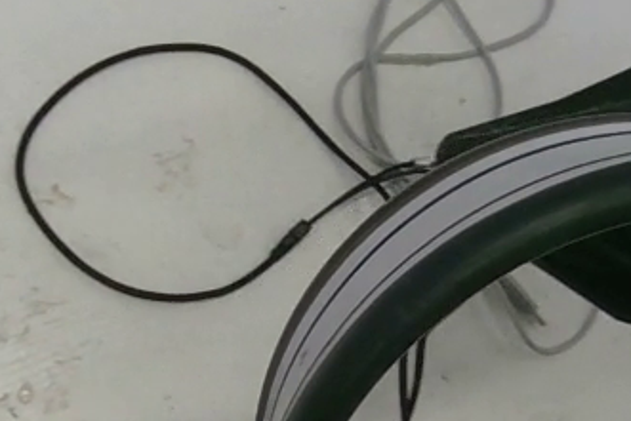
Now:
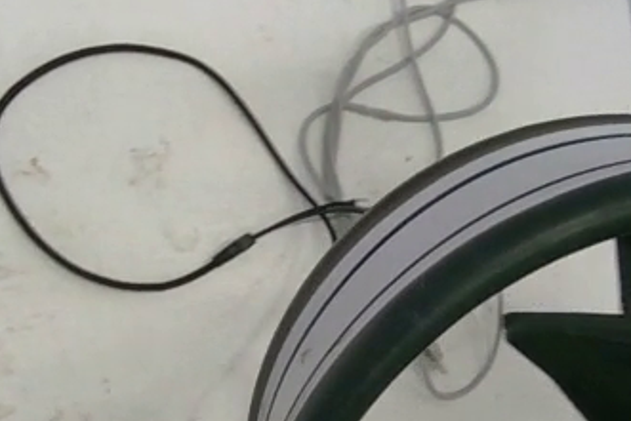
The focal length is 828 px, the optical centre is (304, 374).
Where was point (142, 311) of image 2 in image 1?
[195, 321]
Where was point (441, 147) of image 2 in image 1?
[494, 84]
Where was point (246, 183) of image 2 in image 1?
[286, 164]
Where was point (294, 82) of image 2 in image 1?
[319, 46]
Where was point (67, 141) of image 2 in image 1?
[86, 161]
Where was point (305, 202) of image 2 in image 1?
[356, 174]
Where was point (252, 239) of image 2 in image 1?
[307, 225]
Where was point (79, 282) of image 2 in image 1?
[123, 302]
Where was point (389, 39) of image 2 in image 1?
out of view
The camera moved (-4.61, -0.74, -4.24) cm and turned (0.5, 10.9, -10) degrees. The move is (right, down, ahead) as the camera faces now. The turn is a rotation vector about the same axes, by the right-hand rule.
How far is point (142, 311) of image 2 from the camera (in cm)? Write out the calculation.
Same point in image 1: (195, 321)
Lens distortion: small
Corrected for the turn = (195, 321) rotated by (-0.5, -10.9, 10) degrees = (40, 293)
Parallax in x = 40 - 142 = -102 px
Pixels from centre = 40 - 304 = -264 px
Depth = (focal length * move right - pixels from centre * move ahead) / parallax = (828 * (-4.61) - (-264) * (-4.24)) / (-102) = (-3817.08 - 1119.36) / (-102) = -4936.44 / (-102) = 48.4 cm
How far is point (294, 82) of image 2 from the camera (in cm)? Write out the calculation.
Same point in image 1: (319, 46)
Lens distortion: small
Corrected for the turn = (319, 46) rotated by (-0.5, -10.9, 10) degrees = (218, 46)
Parallax in x = 218 - 294 = -76 px
Pixels from centre = 218 - 304 = -86 px
Depth = (focal length * move right - pixels from centre * move ahead) / parallax = (828 * (-4.61) - (-86) * (-4.24)) / (-76) = (-3817.08 - 364.64) / (-76) = -4181.72 / (-76) = 55.0 cm
